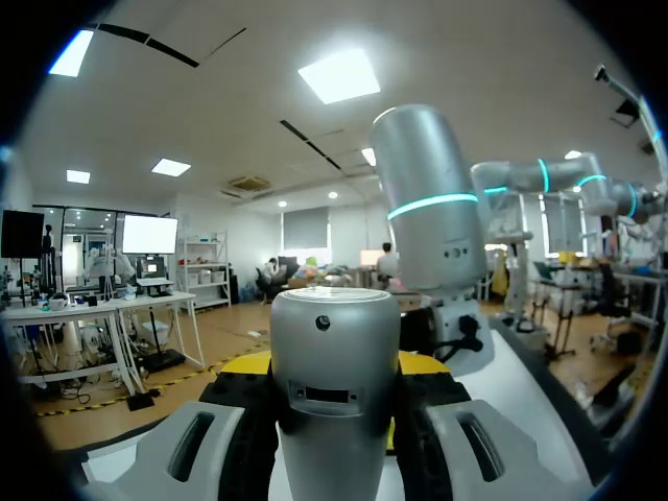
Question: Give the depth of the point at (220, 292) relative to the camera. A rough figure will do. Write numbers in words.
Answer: Four hundred sixty-nine centimetres

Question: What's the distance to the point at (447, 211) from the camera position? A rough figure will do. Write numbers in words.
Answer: Seventeen centimetres

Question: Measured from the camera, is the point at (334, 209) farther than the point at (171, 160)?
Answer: Yes

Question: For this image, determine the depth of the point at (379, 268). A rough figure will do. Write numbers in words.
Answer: Four hundred thirty-nine centimetres

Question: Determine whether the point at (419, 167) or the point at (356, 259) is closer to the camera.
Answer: The point at (419, 167)

